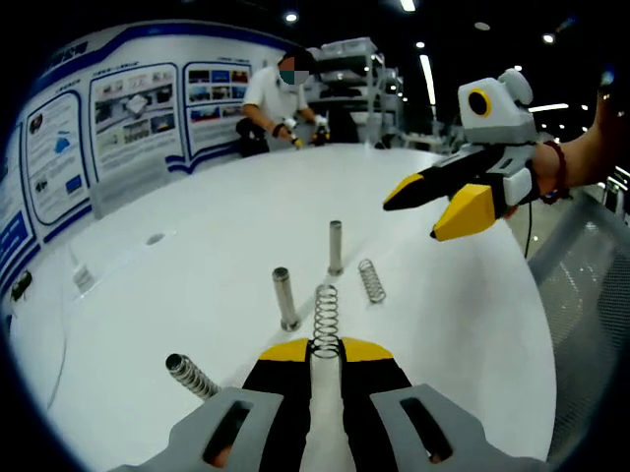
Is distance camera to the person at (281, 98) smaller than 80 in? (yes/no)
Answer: yes
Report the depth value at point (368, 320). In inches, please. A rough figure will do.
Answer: 7
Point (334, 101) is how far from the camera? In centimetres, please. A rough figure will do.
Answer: 208
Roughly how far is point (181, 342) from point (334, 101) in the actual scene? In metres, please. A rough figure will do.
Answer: 2.62
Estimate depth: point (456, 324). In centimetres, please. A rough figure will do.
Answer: 15
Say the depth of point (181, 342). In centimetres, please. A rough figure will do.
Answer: 14
